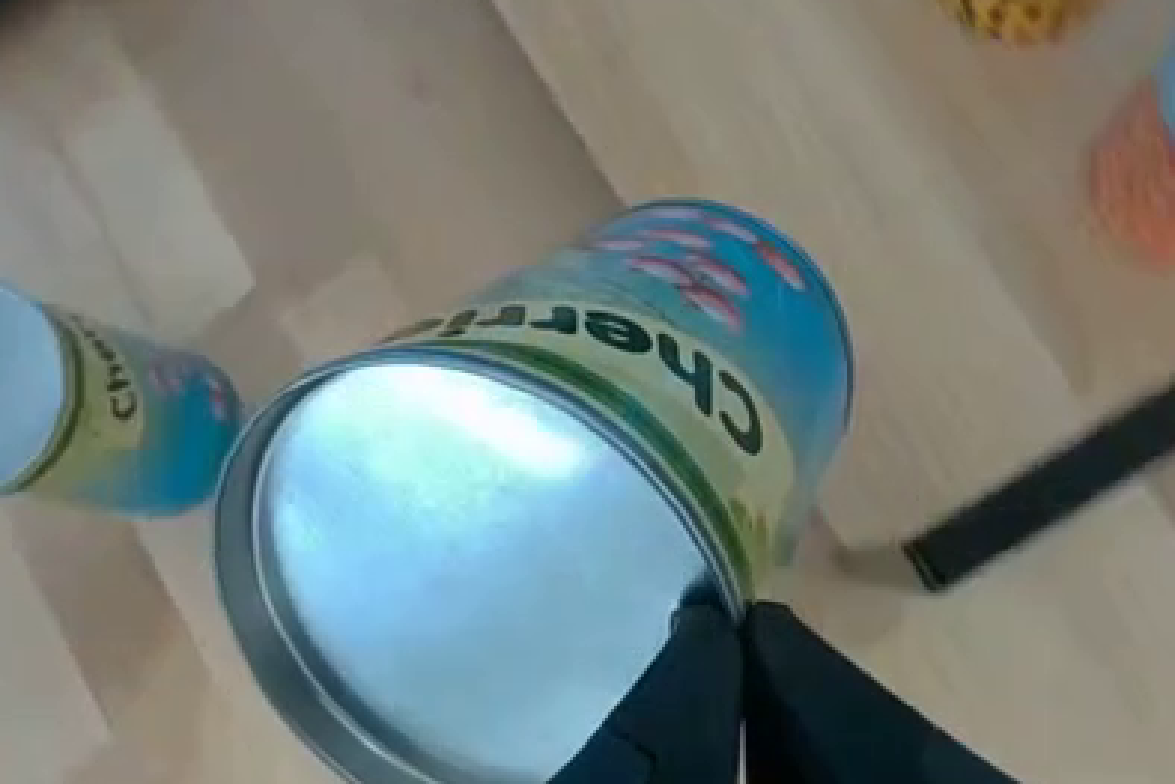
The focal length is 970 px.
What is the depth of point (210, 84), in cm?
40.5
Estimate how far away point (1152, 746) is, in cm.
32.4
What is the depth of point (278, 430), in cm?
12.1
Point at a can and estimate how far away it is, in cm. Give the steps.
Position in the image: (40, 406)
Edge pixels: (46, 496), (65, 312)
Size in pixels = sqrt((65 - 46)^2 + (496 - 312)^2) = 185 px
Real size ≈ 5.8 cm
Depth = focal length * real size / size in pixels = 970 * 5.8 / 185 = 30.4 cm
